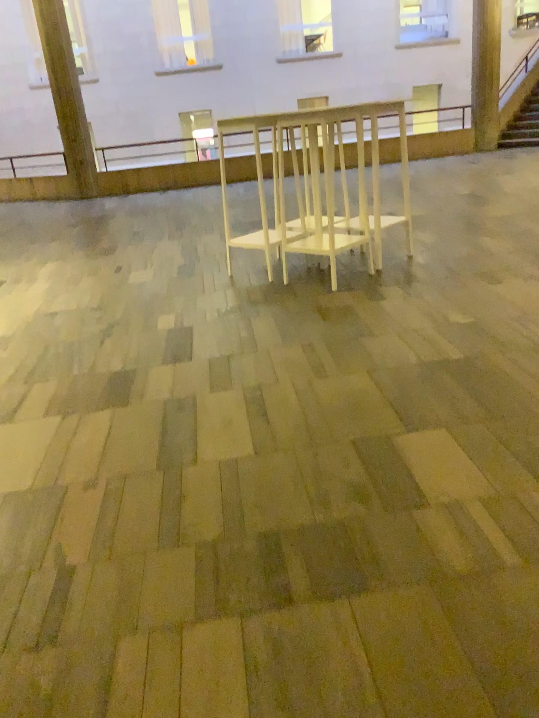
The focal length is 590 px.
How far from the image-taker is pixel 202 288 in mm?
4414

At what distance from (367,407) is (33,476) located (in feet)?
4.46

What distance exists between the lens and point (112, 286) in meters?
4.77

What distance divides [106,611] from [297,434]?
101cm

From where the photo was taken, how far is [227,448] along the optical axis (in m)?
2.30

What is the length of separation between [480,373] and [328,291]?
5.08 feet

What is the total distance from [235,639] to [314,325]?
2.23 metres

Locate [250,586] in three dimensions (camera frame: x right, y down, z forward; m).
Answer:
(-0.05, 0.64, 1.63)

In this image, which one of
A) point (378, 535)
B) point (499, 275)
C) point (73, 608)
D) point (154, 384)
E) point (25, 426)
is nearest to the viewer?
point (73, 608)

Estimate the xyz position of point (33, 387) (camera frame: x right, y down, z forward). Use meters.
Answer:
(-1.22, 0.19, 3.09)

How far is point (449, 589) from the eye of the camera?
154 cm

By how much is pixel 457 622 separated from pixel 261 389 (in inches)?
58.8

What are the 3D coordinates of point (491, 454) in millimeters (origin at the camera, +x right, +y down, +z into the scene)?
(782, 362, 2084)

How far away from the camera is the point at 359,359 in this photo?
2975 millimetres

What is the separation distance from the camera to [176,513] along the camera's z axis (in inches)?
77.0

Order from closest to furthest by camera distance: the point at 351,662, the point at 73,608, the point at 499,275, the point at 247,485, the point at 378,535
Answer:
the point at 351,662 → the point at 73,608 → the point at 378,535 → the point at 247,485 → the point at 499,275

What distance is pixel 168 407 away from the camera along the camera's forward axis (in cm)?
269

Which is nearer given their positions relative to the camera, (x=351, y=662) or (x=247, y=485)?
(x=351, y=662)

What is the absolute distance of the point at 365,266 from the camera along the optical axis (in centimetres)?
446

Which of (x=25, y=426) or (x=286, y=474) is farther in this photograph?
(x=25, y=426)

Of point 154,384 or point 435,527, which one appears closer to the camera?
point 435,527

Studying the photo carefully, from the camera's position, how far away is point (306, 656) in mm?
1387

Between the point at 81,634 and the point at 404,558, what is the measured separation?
882mm
